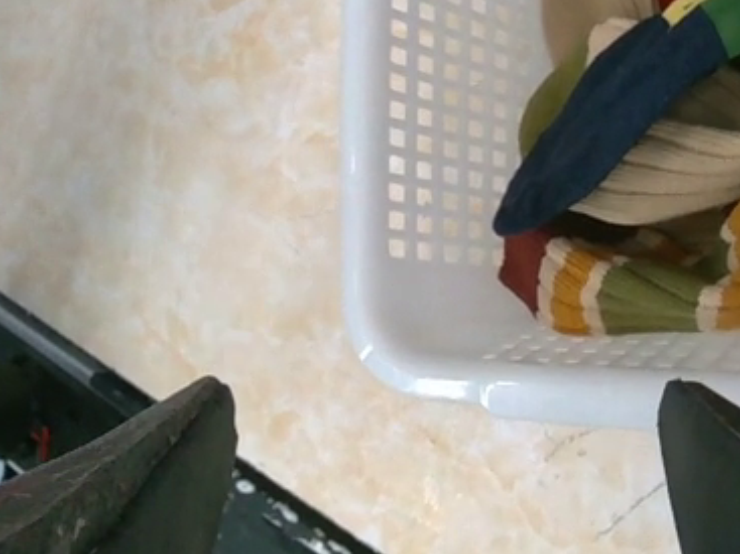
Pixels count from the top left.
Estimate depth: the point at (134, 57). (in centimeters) 57.0 cm
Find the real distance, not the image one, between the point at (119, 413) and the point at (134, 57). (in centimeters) 22.3 cm
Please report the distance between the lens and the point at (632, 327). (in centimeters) 29.2 cm
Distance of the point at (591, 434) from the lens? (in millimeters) 367 mm
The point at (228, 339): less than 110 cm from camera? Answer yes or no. yes
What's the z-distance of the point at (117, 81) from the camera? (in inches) 22.8 in
